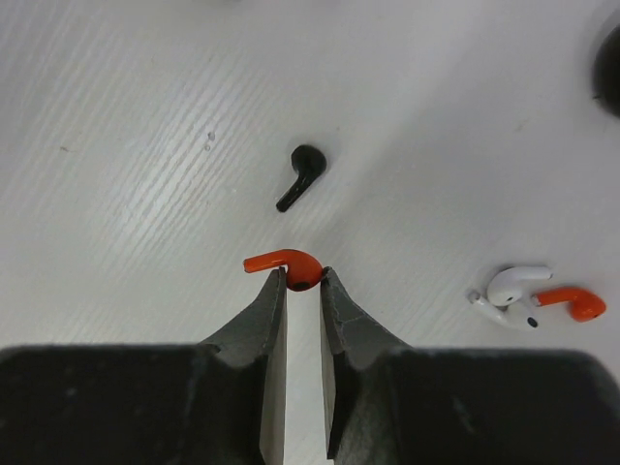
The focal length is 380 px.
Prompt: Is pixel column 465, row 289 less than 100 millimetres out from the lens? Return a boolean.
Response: False

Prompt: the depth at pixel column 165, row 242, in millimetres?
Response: 180 millimetres.

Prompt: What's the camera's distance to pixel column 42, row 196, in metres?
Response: 0.175 metres.

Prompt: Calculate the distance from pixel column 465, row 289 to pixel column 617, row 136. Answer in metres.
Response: 0.099 metres.

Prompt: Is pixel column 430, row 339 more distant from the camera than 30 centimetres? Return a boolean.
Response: False

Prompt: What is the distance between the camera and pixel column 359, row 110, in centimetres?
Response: 16.9 centimetres.

